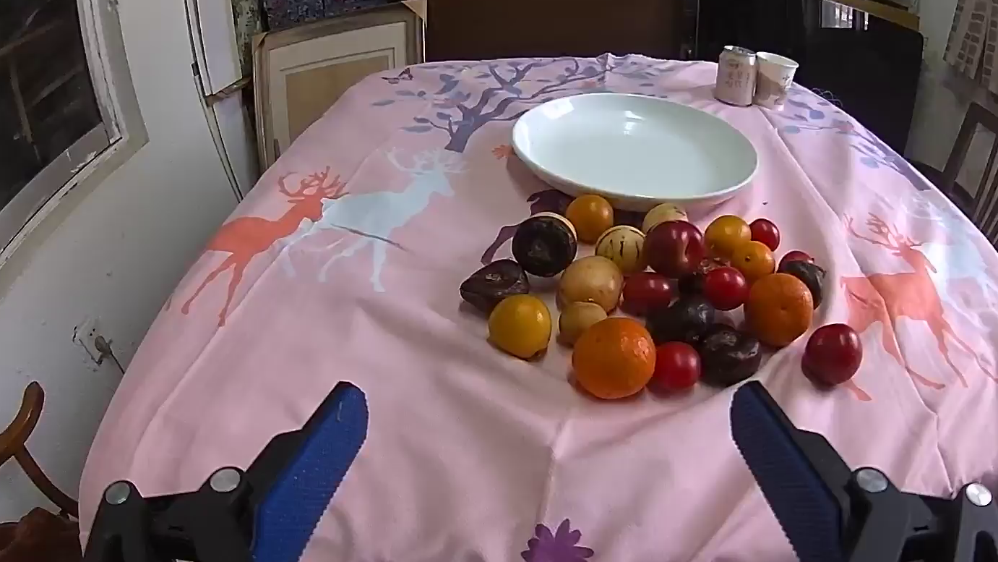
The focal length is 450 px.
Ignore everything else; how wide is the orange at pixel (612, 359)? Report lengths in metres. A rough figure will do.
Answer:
around 0.05 m
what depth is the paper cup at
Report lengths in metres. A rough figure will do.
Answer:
around 0.59 m
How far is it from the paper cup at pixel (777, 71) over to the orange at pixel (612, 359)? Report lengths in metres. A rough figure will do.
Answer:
around 0.60 m
